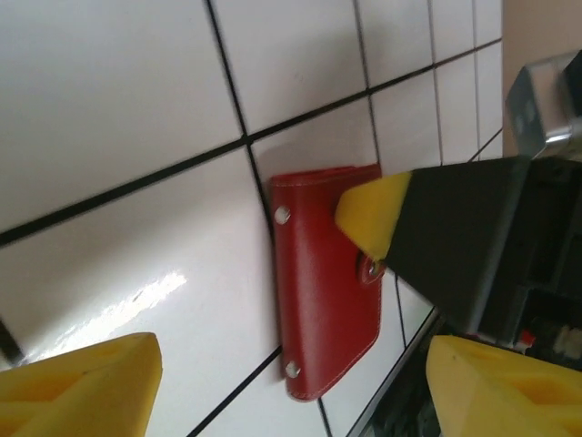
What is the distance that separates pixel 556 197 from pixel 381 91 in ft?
0.435

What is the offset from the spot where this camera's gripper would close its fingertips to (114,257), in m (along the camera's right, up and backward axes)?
(-0.058, 0.022, -0.021)

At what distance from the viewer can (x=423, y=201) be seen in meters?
0.124

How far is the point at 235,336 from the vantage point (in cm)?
15.5

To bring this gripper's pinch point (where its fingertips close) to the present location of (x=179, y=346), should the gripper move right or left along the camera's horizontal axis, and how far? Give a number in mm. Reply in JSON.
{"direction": "left", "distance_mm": 43}

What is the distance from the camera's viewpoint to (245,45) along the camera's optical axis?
144 millimetres

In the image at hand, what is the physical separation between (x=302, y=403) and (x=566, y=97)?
0.190 metres

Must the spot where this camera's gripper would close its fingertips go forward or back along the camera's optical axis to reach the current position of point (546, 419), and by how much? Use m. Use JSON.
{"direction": "back", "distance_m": 0.038}

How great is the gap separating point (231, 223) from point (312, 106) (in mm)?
73

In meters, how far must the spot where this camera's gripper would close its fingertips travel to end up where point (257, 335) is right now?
0.075

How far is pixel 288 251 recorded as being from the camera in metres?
0.155

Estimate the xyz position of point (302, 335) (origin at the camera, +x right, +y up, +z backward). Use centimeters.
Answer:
(0.6, -5.2, -16.1)

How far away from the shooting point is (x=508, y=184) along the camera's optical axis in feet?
0.370

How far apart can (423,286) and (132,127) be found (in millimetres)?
109

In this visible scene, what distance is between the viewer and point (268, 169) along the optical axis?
0.160 meters

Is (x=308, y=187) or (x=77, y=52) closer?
(x=77, y=52)

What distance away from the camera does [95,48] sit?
10.5cm

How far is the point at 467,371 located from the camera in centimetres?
7.3

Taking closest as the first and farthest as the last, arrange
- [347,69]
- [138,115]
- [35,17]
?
[35,17]
[138,115]
[347,69]

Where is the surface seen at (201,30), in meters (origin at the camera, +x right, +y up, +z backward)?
(-0.032, 0.069, -0.129)

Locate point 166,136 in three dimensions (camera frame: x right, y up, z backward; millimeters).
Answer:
(-42, 29, -124)

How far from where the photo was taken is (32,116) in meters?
0.095

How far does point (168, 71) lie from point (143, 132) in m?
0.023

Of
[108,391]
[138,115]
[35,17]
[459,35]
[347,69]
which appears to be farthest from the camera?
[459,35]

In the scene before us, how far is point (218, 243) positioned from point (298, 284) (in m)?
0.039

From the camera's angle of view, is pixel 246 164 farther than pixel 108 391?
Yes

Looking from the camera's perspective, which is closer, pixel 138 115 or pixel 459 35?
pixel 138 115
